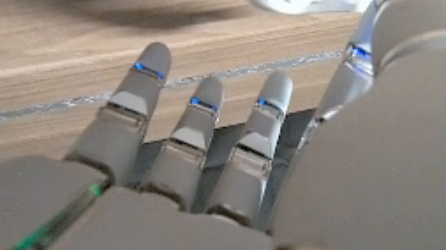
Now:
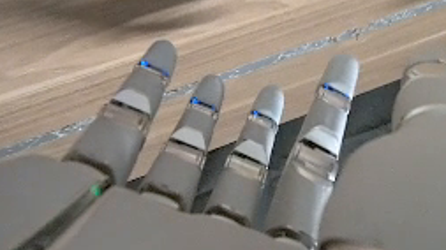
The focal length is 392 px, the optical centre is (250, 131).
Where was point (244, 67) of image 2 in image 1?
[262, 66]
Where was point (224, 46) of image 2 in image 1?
[247, 47]
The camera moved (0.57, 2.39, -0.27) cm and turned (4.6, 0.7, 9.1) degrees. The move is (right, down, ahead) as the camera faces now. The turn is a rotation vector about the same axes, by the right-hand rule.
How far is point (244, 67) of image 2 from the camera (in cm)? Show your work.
In image 1: (262, 66)
Lens distortion: small, but non-square pixels can throw off triangulation
Depth ≈ 31.6 cm
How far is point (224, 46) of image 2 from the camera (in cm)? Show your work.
In image 1: (247, 47)
Lens distortion: small, but non-square pixels can throw off triangulation
Depth ≈ 26.5 cm
